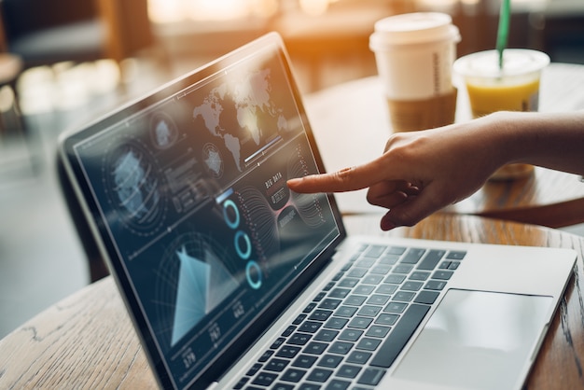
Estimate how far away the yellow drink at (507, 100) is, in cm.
102.9
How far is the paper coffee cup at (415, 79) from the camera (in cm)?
110.1
